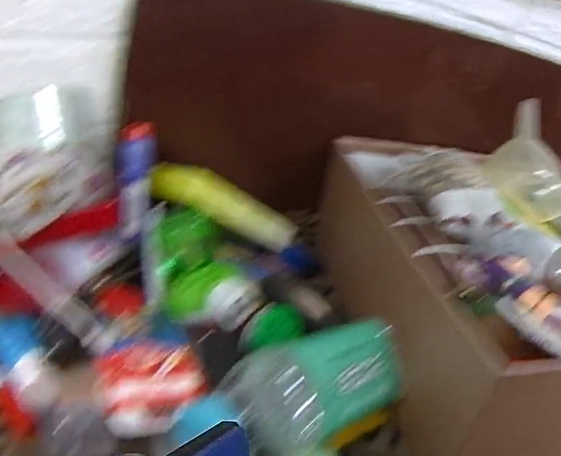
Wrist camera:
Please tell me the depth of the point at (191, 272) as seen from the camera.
That's 15.8 in.

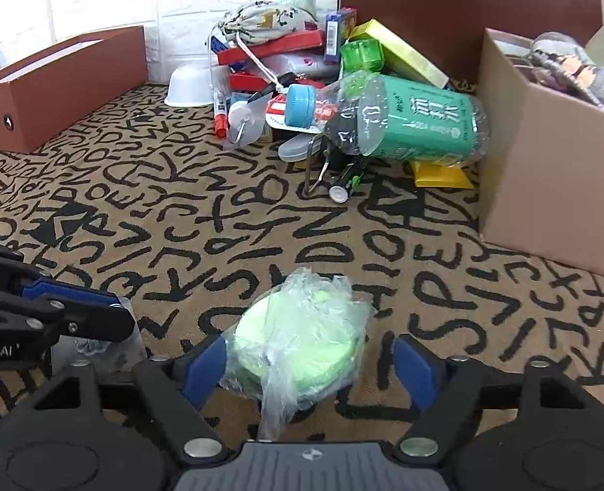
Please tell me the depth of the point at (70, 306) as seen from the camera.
That's 5.7 in.

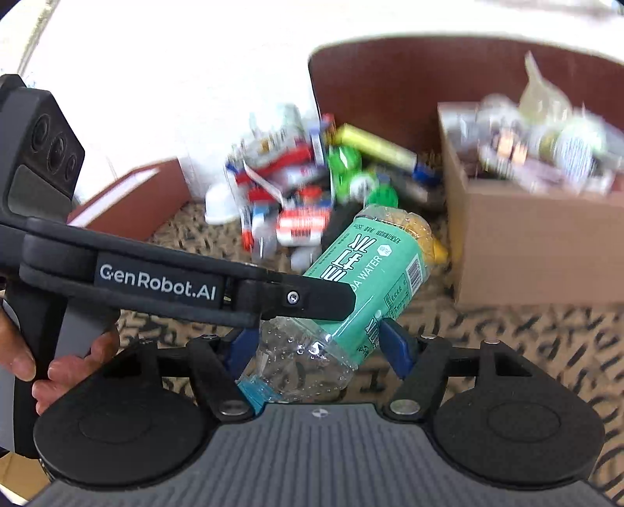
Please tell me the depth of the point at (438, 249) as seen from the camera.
That's 12.0 in.

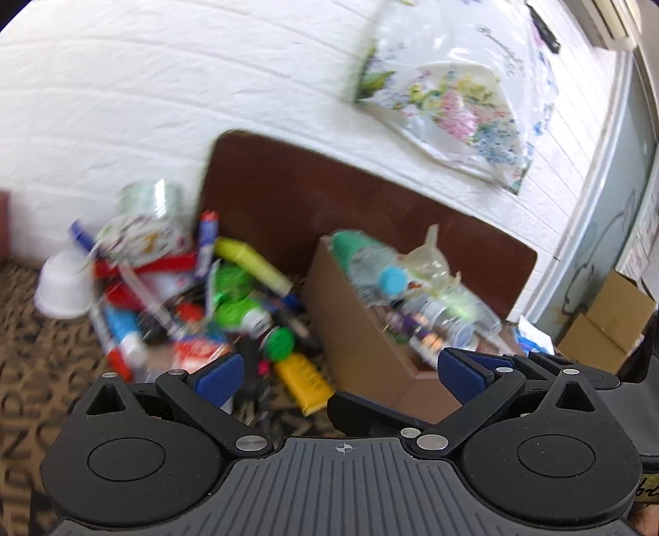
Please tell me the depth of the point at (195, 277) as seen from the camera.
That's 14.5 in.

